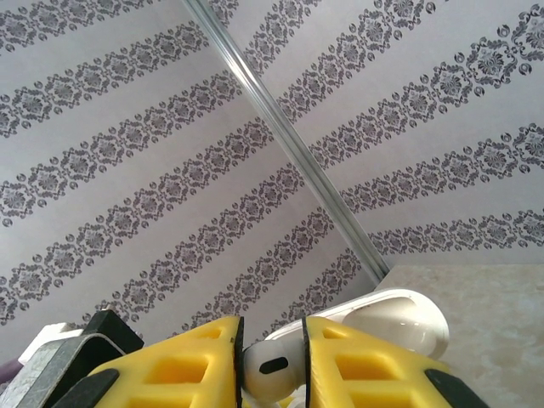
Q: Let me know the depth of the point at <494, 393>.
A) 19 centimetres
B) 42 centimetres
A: B
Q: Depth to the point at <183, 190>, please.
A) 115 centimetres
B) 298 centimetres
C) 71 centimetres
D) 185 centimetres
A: C
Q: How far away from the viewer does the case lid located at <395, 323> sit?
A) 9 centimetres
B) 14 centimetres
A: A
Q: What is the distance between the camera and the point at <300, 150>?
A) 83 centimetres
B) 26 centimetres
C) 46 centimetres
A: A
